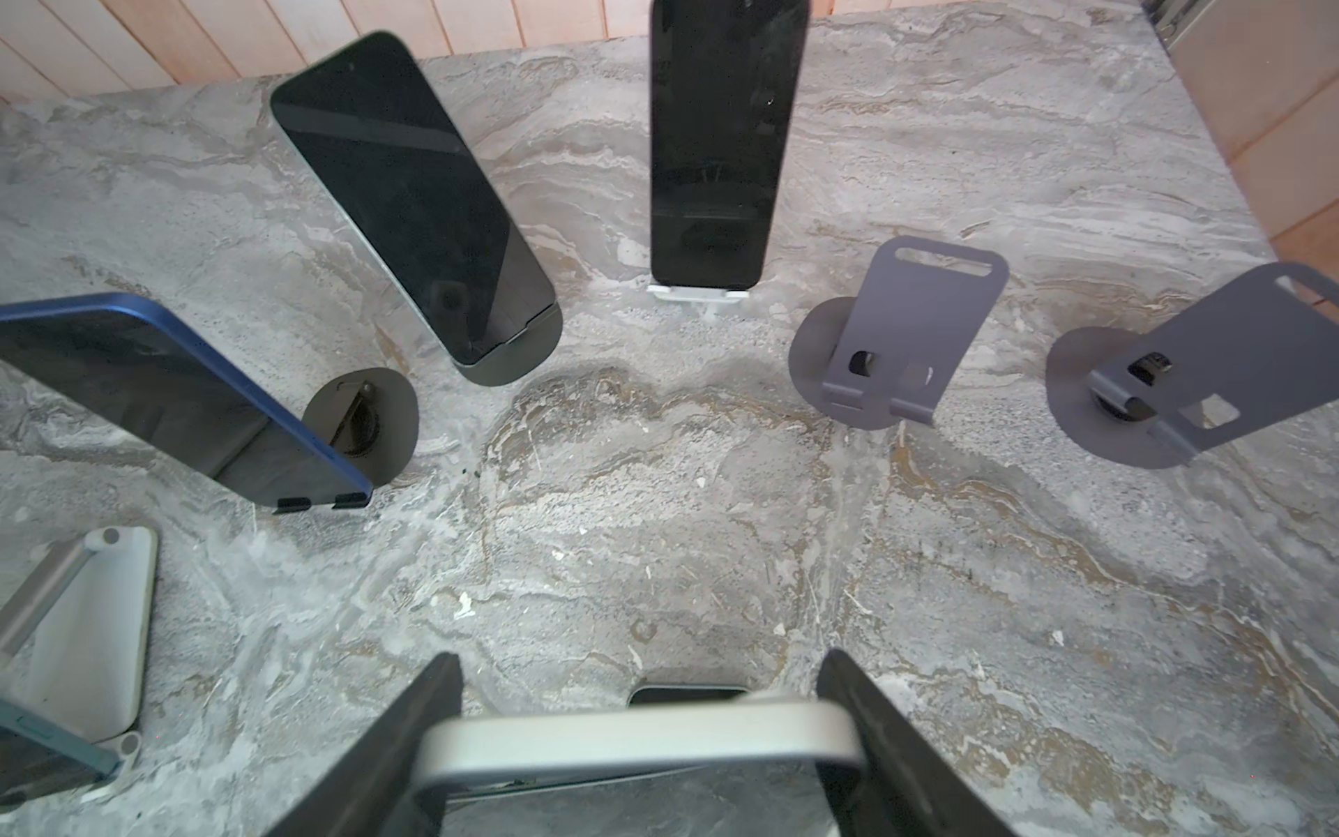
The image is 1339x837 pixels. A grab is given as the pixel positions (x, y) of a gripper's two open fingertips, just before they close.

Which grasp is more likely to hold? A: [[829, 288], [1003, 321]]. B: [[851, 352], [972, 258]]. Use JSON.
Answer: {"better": "A", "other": "slips"}

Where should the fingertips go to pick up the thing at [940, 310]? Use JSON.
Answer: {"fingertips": [[831, 312], [998, 333]]}

